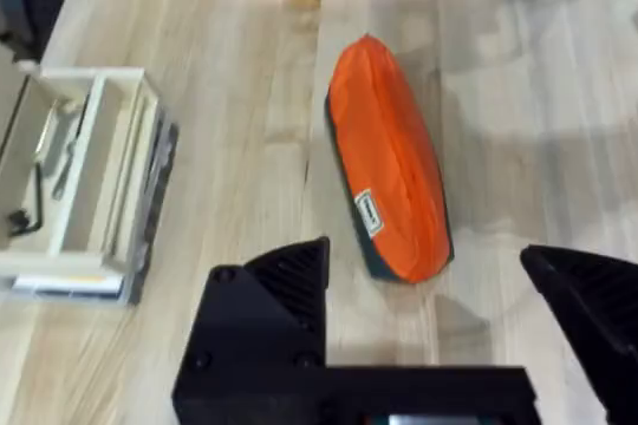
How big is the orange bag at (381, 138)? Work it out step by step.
Physical size ≈ 20.9 cm
Opposite edges: (356, 41), (418, 280)
Size in pixels = √((418 − 356)² + (280 − 41)²) = 247 px
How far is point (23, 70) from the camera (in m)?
0.373
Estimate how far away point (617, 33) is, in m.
0.475
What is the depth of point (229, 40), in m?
0.484
